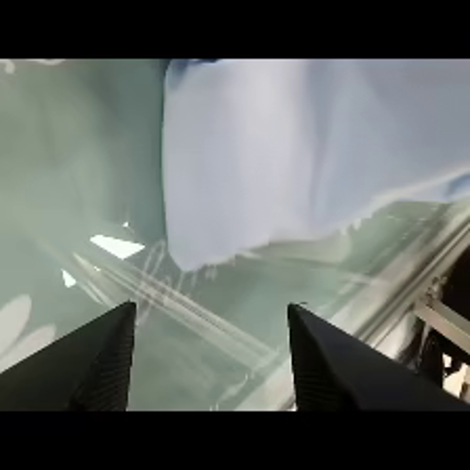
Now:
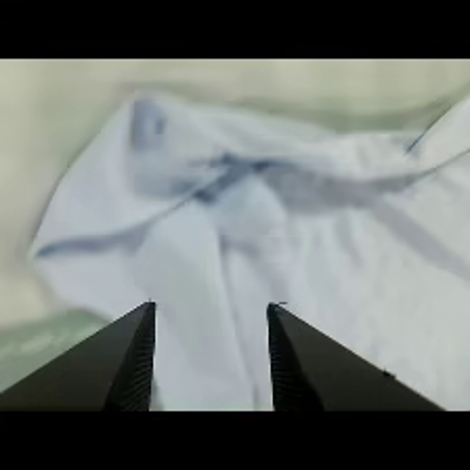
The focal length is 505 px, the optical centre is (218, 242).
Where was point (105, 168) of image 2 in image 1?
out of view
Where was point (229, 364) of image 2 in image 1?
out of view
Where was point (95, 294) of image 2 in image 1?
out of view
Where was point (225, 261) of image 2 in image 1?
out of view
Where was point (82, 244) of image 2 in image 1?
out of view
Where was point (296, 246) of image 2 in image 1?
out of view
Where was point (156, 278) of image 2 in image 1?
out of view
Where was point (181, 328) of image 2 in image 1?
out of view
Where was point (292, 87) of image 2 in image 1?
out of view
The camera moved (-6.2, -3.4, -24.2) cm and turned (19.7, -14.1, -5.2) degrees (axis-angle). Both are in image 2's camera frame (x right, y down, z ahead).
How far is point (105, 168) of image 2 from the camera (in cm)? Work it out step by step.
Same point in image 1: out of view, so can't triangulate
Depth by eye ≈ 34.5 cm
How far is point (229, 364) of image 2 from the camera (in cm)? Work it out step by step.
Same point in image 1: out of view, so can't triangulate
Depth by eye ≈ 41.9 cm
